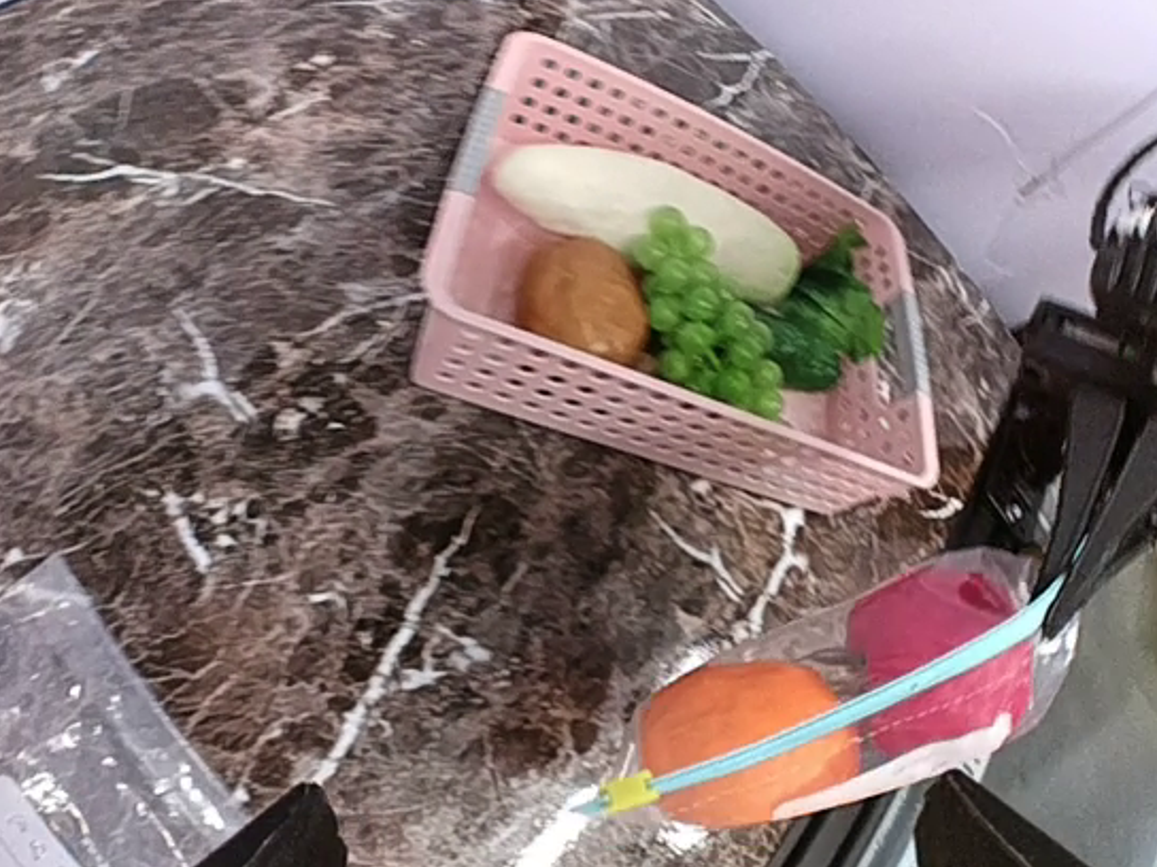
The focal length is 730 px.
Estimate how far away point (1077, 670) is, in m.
0.529
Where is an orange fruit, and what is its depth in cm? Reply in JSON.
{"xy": [715, 708], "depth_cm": 22.0}
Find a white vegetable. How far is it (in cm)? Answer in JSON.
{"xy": [583, 192], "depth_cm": 37.3}
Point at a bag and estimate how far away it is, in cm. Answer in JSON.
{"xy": [868, 698], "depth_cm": 19.2}
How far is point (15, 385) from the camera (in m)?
0.254
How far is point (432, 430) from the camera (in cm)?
34.9
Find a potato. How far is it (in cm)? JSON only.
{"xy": [579, 300], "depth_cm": 34.8}
